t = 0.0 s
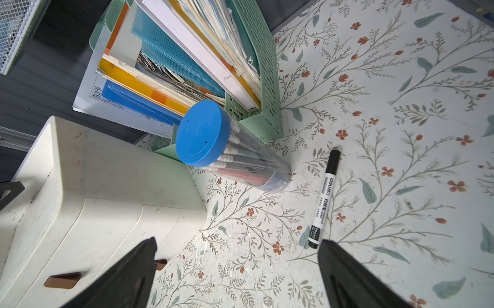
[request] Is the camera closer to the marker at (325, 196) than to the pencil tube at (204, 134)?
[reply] No.
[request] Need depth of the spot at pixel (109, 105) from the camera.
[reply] 39.2 cm.
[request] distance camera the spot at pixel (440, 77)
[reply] 24.3 cm.
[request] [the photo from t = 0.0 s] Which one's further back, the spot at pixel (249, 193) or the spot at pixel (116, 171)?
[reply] The spot at pixel (249, 193).
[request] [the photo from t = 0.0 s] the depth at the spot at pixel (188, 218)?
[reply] 35.6 cm.
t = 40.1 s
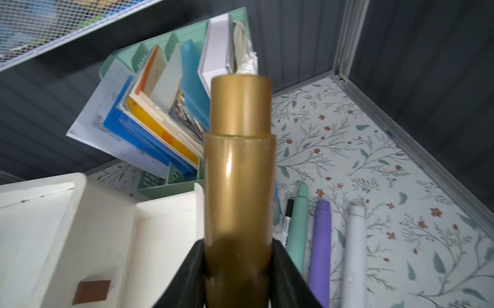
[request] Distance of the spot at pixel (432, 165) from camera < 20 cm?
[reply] No.
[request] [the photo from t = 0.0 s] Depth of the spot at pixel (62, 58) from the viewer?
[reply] 47.1 cm.
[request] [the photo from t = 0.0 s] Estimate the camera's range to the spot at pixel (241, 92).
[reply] 36.2 cm.
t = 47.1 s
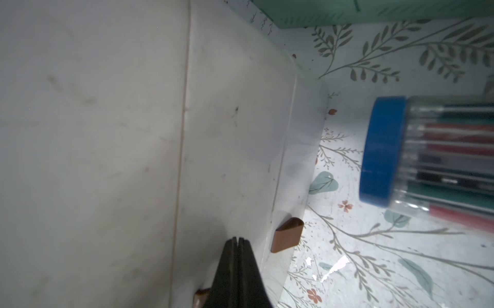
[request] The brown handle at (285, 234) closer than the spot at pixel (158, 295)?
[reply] No.
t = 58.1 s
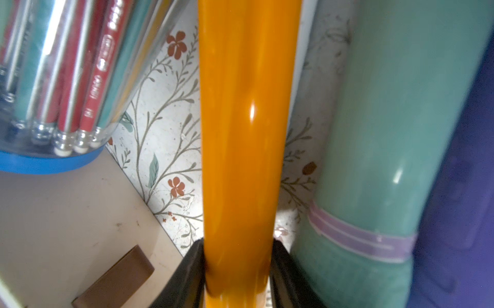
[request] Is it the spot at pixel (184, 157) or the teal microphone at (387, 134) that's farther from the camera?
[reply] The spot at pixel (184, 157).
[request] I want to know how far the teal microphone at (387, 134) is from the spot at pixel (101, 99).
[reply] 11.6 cm.
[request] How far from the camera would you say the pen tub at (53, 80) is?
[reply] 7.3 cm.
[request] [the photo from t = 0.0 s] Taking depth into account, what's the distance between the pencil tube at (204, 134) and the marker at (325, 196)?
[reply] 20.6 cm.
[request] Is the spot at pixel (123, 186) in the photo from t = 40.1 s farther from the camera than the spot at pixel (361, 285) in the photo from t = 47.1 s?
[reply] Yes.
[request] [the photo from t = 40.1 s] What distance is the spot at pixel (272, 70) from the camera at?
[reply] 56.3 cm.
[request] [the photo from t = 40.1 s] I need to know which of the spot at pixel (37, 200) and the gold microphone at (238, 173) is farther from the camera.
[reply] The spot at pixel (37, 200).
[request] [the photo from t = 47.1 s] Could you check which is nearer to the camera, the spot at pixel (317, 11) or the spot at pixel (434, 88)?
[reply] The spot at pixel (434, 88).
